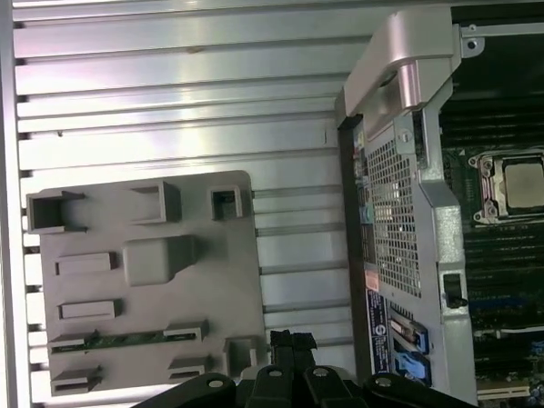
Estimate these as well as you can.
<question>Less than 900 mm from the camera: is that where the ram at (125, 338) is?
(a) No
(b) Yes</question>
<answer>(b) Yes</answer>
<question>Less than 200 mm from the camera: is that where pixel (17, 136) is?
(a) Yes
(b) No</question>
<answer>(b) No</answer>
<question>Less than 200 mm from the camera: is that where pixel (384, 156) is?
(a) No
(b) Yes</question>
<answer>(a) No</answer>
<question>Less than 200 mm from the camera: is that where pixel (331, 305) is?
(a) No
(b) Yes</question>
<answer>(a) No</answer>
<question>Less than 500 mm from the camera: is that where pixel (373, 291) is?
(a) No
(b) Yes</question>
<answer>(b) Yes</answer>
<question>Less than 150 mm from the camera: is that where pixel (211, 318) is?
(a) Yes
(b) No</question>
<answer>(b) No</answer>
